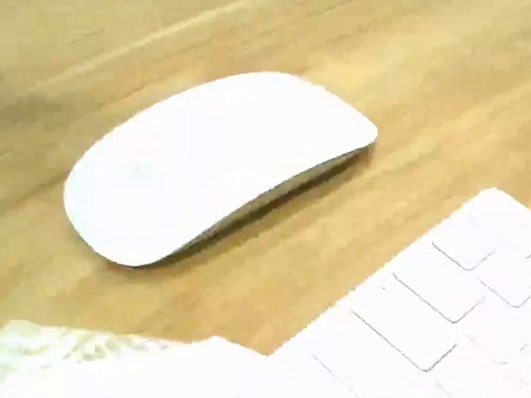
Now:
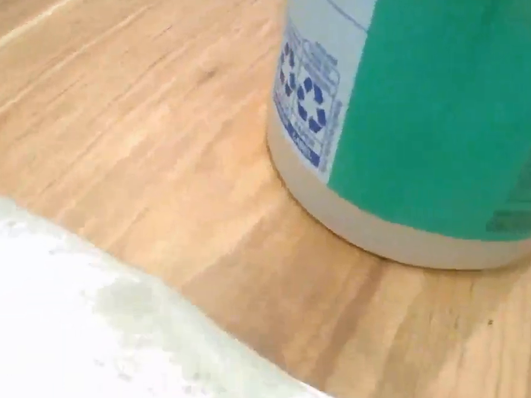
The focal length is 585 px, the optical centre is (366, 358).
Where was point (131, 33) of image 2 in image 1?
out of view
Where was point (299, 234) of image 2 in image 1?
out of view
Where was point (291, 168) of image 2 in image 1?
out of view
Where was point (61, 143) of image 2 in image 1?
out of view
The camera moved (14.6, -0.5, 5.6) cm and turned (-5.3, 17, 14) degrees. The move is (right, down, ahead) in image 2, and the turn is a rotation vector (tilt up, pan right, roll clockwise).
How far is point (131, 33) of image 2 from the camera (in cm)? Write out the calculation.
In image 1: out of view, so can't triangulate
Depth by eye: about 20.7 cm
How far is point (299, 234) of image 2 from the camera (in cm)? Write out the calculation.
In image 1: out of view, so can't triangulate
Depth by eye: about 17.6 cm
